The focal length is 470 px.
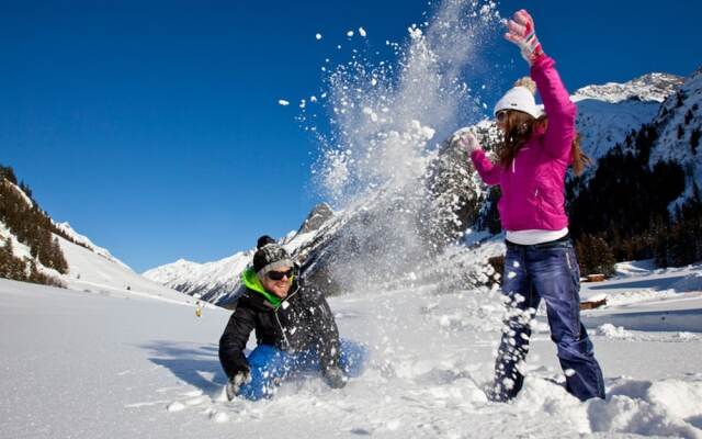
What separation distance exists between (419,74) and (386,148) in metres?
1.27

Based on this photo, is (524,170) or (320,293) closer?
(524,170)

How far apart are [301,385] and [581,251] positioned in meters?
61.0

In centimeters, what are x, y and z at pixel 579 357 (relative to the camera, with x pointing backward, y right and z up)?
(-308, 149, -89)

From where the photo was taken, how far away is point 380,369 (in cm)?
405

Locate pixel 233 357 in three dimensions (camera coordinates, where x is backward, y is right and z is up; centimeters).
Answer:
(-329, -82, -96)

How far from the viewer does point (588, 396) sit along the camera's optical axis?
3029 mm

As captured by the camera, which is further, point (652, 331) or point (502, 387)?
point (652, 331)

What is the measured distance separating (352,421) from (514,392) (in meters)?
1.47

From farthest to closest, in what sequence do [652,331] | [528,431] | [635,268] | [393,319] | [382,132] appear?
1. [635,268]
2. [393,319]
3. [652,331]
4. [382,132]
5. [528,431]

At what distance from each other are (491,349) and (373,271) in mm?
7297

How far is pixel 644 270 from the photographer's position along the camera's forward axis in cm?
4988

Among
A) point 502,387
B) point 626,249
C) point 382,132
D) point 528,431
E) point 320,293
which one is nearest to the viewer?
point 528,431

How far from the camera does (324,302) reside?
13.2ft

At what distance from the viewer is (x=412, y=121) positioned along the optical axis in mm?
5520

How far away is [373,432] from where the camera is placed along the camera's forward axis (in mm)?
2166

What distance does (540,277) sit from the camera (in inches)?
131

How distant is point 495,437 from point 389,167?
4.34 metres

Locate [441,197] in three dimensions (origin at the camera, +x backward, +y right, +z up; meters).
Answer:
(-6.42, 1.22, 0.30)

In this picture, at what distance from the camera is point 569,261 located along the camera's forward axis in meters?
3.29

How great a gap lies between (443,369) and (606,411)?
5.74ft

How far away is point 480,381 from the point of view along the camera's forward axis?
3.60m

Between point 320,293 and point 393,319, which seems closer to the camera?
point 320,293
